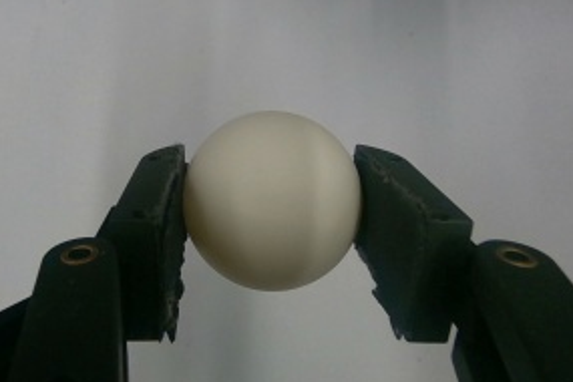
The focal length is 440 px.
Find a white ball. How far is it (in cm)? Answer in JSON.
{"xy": [270, 183], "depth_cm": 7.7}
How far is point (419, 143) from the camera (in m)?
0.256
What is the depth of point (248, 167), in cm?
7.9
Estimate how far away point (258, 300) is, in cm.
25.6
